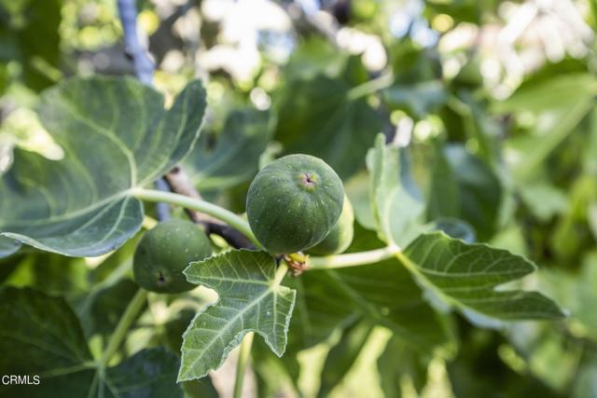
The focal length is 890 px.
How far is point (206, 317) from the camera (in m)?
0.321
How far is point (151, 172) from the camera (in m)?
0.407
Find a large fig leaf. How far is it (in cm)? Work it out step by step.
Position in the image: (475, 281)
Opposite edges: (406, 251), (561, 316)
Apparent span = √((561 − 406)² + (316 − 251)²) = 168 px
True span ≈ 7.3 cm
Distance from the camera = focal length × true span ÷ apparent span = 890 × 7.3 ÷ 168 = 38.7 cm
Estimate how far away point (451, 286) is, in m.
0.394
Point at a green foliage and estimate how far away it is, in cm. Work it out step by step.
Position in the image: (235, 309)
Opposite edges: (181, 380), (271, 258)
Apparent span = √((271 − 181)² + (380 − 258)²) = 152 px
True span ≈ 5.6 cm
Distance from the camera = focal length × true span ÷ apparent span = 890 × 5.6 ÷ 152 = 32.8 cm
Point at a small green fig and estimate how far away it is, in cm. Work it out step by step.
Position in the image: (294, 203)
Opposite edges: (260, 242), (326, 164)
Apparent span = √((326 − 260)² + (242 − 164)²) = 102 px
True span ≈ 3.7 cm
Distance from the camera = focal length × true span ÷ apparent span = 890 × 3.7 ÷ 102 = 32.3 cm
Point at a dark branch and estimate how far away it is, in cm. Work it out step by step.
Position in the image: (198, 217)
Opposite edges: (168, 173), (239, 248)
Apparent span = √((239 − 168)² + (248 − 173)²) = 103 px
True span ≈ 4.5 cm
Distance from the camera = focal length × true span ÷ apparent span = 890 × 4.5 ÷ 103 = 38.9 cm
